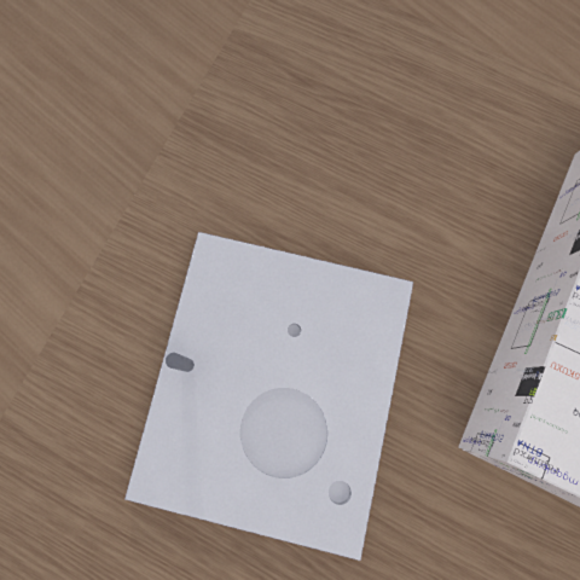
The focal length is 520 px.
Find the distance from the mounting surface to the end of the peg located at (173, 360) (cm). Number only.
4
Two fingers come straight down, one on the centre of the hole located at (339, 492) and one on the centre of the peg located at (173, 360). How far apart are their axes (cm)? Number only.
10
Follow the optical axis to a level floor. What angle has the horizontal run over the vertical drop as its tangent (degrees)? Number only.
11
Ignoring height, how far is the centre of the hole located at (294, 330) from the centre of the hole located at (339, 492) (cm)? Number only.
9
